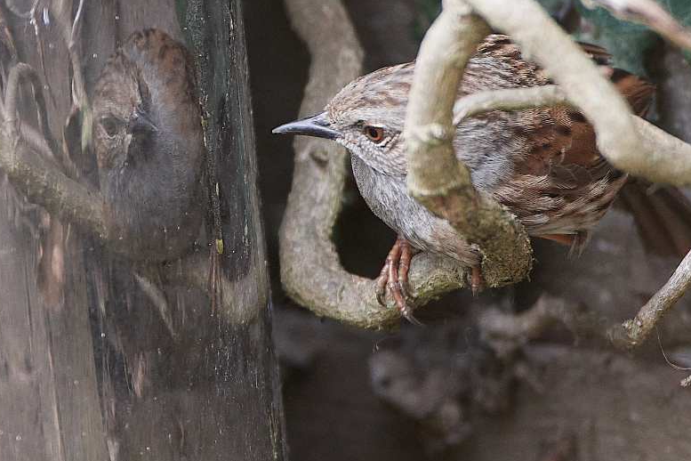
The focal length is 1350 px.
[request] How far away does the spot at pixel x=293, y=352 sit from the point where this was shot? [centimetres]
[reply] 49cm
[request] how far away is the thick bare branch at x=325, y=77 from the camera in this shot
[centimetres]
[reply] 44cm
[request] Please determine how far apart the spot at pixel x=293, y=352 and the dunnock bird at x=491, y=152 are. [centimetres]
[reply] 16cm
